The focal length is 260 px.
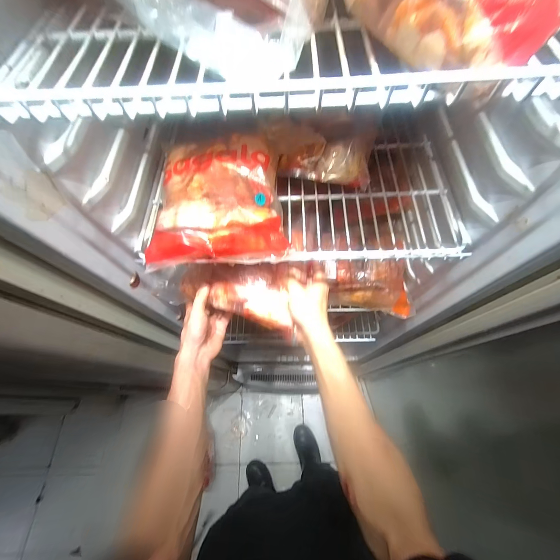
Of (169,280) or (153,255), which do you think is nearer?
(153,255)

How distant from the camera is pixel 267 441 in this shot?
3.990ft

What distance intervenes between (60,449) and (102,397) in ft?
0.92

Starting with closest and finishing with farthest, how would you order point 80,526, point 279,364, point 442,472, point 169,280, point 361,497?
point 361,497 → point 169,280 → point 279,364 → point 442,472 → point 80,526

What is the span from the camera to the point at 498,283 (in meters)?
0.32

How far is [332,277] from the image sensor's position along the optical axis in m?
0.48

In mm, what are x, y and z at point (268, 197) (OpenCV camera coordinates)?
(-14, -104, 326)

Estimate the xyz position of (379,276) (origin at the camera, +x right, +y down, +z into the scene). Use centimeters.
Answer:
(18.1, -0.6, 47.2)

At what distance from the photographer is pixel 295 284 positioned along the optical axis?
360mm

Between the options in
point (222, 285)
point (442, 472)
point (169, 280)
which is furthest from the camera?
point (442, 472)

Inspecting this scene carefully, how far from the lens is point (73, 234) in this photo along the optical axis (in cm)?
27.1

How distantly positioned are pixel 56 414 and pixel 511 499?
207.7 cm

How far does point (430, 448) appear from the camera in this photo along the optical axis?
1.22 meters

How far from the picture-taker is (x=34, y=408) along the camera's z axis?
1328 millimetres

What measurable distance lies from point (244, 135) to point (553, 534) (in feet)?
4.77

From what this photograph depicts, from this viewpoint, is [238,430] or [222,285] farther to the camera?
[238,430]

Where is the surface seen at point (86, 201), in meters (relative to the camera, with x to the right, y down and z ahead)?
(-0.206, -0.084, 0.277)

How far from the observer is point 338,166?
1.127 ft

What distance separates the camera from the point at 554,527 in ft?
2.74

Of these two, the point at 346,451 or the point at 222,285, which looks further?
the point at 222,285

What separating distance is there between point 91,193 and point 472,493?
1.61 metres

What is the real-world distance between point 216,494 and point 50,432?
0.99m

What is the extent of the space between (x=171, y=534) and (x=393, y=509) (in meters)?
0.24
